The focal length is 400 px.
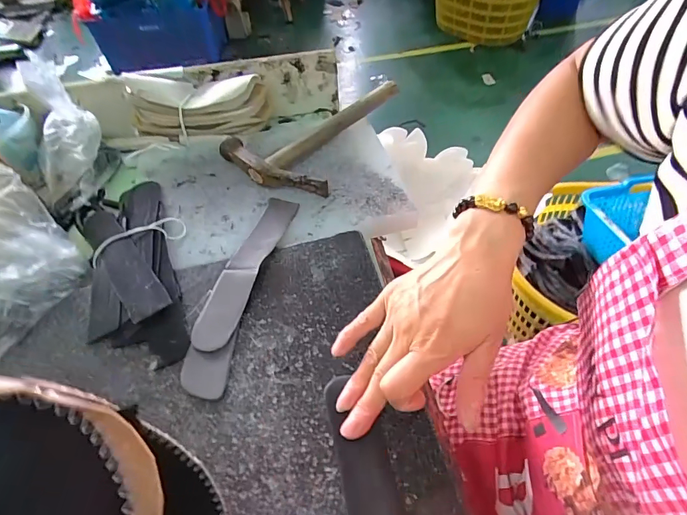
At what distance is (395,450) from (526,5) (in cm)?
267.7

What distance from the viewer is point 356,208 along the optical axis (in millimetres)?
428

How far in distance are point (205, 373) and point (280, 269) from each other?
11.3cm

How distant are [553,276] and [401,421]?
32.56 inches

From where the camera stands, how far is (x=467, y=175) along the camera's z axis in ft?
2.641

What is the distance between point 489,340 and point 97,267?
0.355 meters

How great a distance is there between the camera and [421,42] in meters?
2.386

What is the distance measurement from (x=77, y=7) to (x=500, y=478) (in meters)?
2.158

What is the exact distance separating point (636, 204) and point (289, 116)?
0.895 m

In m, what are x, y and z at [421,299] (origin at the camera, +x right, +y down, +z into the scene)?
(0.054, 0.029, 0.276)

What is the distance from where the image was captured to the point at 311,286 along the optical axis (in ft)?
1.199

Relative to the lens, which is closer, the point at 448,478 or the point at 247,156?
the point at 448,478

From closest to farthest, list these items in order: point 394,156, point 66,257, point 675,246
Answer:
point 675,246
point 66,257
point 394,156

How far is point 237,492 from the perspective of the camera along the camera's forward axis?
267 mm

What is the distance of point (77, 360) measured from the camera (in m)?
0.331

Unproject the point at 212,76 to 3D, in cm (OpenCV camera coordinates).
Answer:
(-16.9, -23.2, 51.3)

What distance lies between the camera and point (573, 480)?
11.30 inches

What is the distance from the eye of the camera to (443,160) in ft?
2.677

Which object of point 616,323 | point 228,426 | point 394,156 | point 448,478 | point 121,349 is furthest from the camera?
point 394,156

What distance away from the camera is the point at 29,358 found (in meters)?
0.335

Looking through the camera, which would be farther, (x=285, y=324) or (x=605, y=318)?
(x=285, y=324)

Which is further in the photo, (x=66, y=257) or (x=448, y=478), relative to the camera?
(x=66, y=257)

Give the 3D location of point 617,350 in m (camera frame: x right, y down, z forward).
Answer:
(0.150, 0.051, 0.220)
